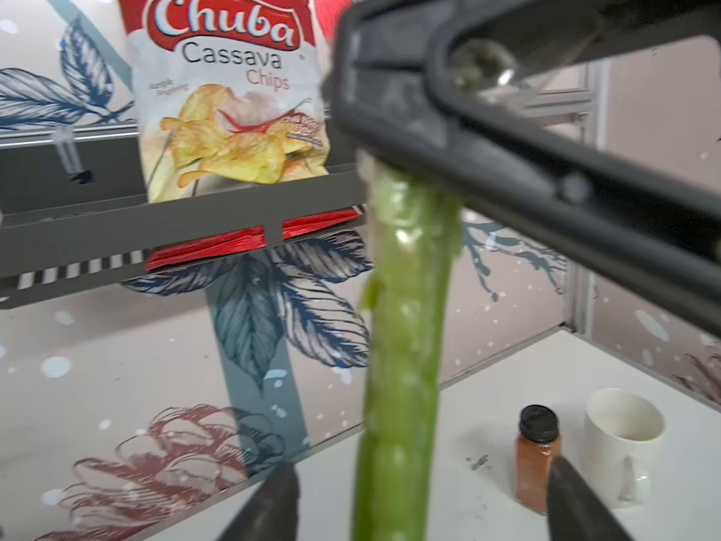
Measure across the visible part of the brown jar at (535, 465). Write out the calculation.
Physical span ≈ 11.5 cm
Opposite edges: (530, 509), (542, 405)
Span in the image = √((542 - 530)² + (509 - 405)²) = 105 px
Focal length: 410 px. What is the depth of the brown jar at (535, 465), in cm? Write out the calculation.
Distance from the camera = focal length · physical span / span in the image = 410 · 11.5 / 105 = 44.9 cm
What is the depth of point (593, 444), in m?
0.460
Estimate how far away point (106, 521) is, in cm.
48.9
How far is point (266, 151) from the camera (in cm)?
36.0
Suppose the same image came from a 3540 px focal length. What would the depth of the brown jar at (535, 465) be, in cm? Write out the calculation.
Distance from the camera = focal length · physical span / span in the image = 3540 · 11.5 / 105 = 387.7 cm
